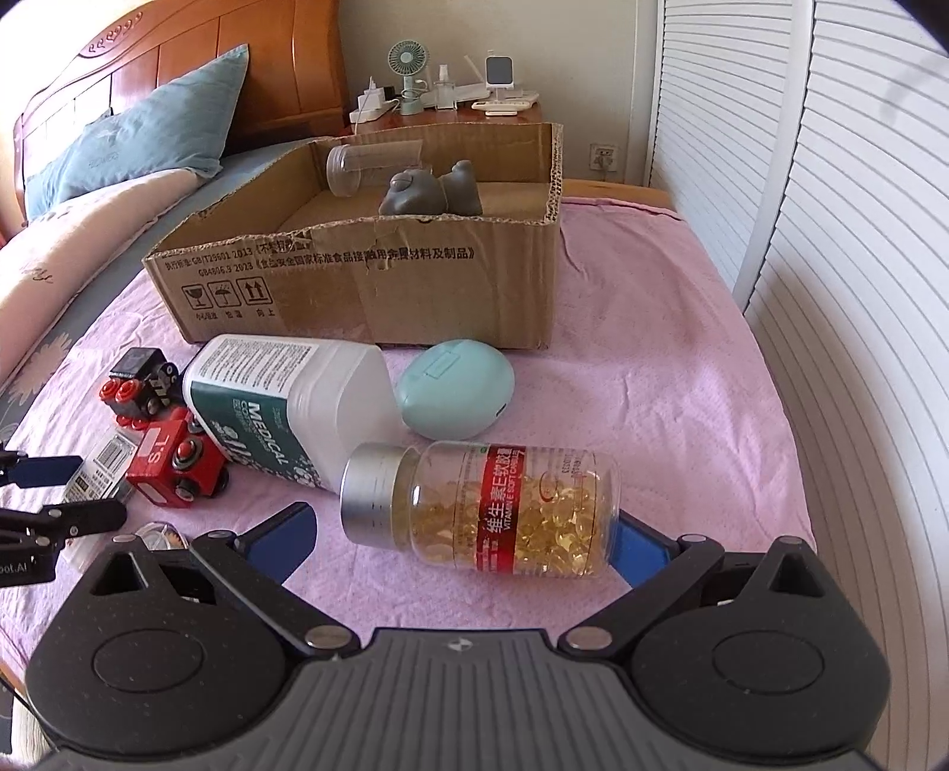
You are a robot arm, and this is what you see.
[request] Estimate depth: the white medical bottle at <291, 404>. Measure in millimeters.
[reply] The white medical bottle at <291, 404> sits 146 mm from the camera.
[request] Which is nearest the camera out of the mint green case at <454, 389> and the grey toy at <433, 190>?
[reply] Between the grey toy at <433, 190> and the mint green case at <454, 389>, the nearer to the camera turns out to be the mint green case.
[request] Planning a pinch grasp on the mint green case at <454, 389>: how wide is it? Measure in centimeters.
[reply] Edge to edge, the mint green case at <454, 389> spans 5.7 cm.
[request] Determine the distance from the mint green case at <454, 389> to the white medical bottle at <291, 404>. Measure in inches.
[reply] Taking depth into account, the mint green case at <454, 389> and the white medical bottle at <291, 404> are 3.0 in apart.
